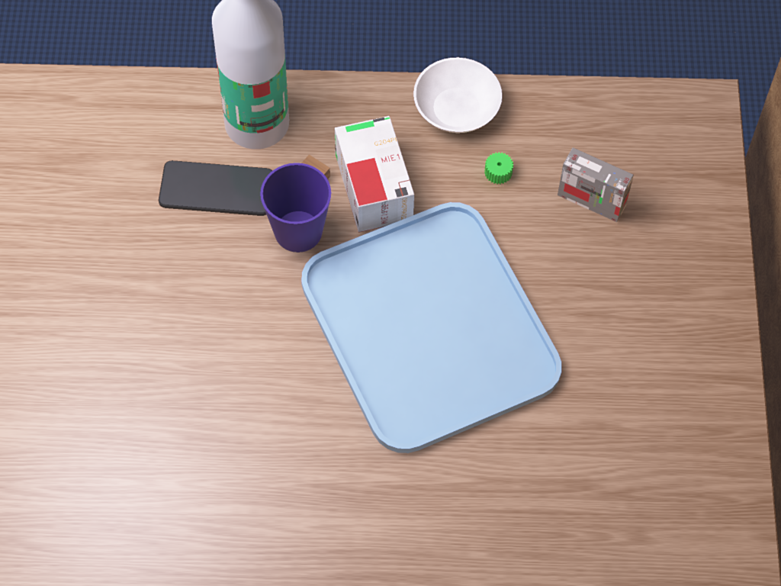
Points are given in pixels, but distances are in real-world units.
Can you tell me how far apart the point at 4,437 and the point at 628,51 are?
171.0 centimetres

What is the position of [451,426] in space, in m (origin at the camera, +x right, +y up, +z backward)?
(0.076, -0.166, -2.269)

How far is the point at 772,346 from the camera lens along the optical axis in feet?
8.217

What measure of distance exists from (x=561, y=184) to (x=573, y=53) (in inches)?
46.43

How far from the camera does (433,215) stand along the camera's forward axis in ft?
7.892

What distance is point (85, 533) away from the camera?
2.201m

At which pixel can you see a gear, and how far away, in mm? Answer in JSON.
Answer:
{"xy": [499, 168], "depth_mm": 2421}

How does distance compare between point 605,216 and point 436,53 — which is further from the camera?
point 436,53

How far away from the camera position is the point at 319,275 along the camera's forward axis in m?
2.364

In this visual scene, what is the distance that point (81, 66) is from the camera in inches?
98.95

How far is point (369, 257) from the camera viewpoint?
7.800 ft

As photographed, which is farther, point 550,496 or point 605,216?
point 605,216

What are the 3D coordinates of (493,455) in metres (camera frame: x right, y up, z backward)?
(0.128, -0.200, -2.255)

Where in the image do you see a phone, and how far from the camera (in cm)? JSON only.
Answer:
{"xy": [213, 188], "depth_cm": 241.7}

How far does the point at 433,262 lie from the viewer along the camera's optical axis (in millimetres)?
2376

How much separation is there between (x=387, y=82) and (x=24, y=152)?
1.645ft

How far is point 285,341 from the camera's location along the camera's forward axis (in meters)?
2.323

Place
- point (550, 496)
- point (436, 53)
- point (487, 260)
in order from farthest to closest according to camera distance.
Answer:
1. point (436, 53)
2. point (487, 260)
3. point (550, 496)

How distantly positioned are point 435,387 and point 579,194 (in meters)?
0.331
